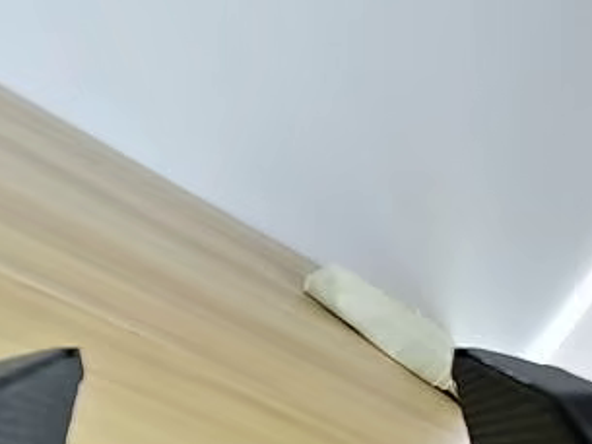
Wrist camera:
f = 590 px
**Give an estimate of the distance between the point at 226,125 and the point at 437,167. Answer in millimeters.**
257 millimeters

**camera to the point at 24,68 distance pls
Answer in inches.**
22.3 inches

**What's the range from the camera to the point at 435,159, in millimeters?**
735 millimeters

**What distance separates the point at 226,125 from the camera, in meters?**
0.648 meters

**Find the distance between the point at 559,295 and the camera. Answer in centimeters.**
84.1 centimeters

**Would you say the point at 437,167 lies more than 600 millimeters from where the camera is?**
Yes

